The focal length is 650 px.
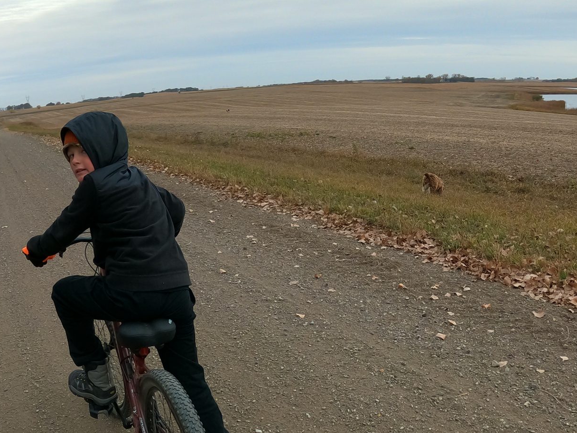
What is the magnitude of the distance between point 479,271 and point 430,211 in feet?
12.5

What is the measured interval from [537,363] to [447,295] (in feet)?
5.92

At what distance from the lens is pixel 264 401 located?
5.17 metres

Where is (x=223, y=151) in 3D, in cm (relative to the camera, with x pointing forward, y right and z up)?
(3181, -291, 308)

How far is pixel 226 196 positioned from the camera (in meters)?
14.3

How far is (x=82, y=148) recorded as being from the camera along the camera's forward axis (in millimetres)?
3673

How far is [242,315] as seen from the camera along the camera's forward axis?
6959 millimetres

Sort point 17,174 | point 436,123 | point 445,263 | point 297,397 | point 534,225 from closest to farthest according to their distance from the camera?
point 297,397
point 445,263
point 534,225
point 17,174
point 436,123

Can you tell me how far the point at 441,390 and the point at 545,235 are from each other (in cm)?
512

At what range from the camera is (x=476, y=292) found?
704cm

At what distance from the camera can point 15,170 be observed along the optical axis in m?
23.9

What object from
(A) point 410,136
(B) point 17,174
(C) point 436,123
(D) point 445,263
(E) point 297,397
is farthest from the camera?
(C) point 436,123

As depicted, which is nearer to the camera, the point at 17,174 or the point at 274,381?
the point at 274,381

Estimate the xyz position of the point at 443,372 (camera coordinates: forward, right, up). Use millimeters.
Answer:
(5335, 1318, -1322)

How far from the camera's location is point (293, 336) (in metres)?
6.32

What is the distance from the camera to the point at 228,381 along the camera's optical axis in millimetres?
5551

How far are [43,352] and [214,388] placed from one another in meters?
2.07

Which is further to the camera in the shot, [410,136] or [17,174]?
[410,136]

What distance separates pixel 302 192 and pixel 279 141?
68.8ft

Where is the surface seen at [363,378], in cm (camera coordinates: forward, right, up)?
(538, 63, -135)

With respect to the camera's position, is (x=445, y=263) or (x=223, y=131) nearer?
(x=445, y=263)

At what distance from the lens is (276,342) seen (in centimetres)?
622

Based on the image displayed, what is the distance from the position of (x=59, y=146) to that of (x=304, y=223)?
88.9 ft
